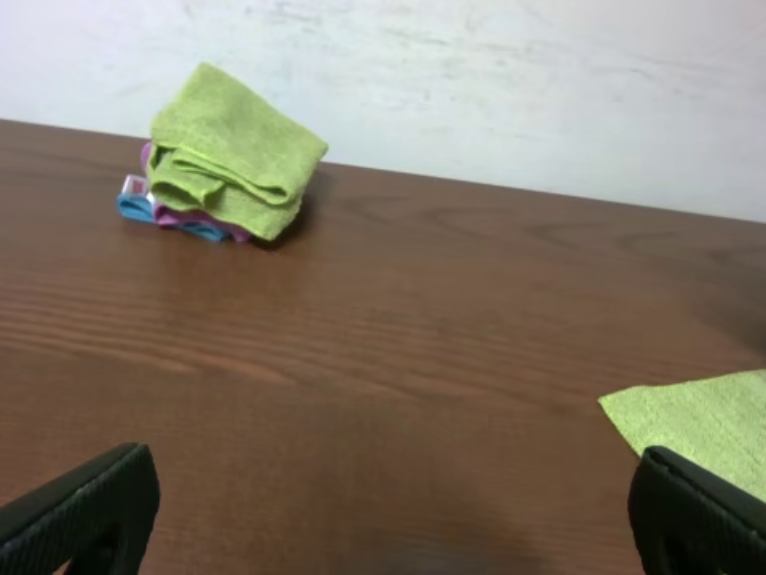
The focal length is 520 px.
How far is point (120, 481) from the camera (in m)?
0.084
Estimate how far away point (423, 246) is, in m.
0.481
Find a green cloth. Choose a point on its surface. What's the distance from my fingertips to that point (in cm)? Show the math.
Where the fingertips would meet: pixel (384, 471), depth ≈ 9.5 cm
Green cloth: pixel (235, 158), depth ≈ 40.6 cm
Ahead = object depth − fingertip depth = 40.6 − 9.5 = 31.1 cm
Right of the fingertips ≈ -12.0 cm
Down from the fingertips ≈ -13.5 cm
Distance = √(ahead² + right² + down²) = √(31.1² + (-12.0)² + (-13.5)²) = 36.0 cm
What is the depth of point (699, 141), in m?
0.603
